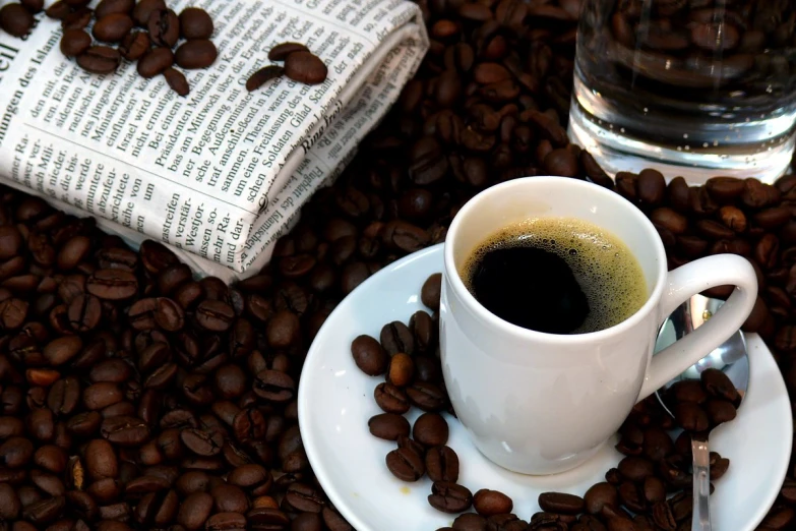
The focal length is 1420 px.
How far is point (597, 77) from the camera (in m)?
0.52
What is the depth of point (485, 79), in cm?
55.9
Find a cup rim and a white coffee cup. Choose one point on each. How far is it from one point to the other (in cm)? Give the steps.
Cup rim: pixel (544, 335), depth ≈ 36.9 cm
White coffee cup: pixel (579, 369), depth ≈ 37.8 cm
Offset in the image plane ≈ 1.4 cm
Depth offset = 37.8 - 36.9 = 0.9 cm
Total distance = sqrt(offset in the image plane^2 + depth offset^2) = sqrt(1.4^2 + 0.9^2) = 1.7 cm
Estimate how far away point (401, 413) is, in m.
0.44
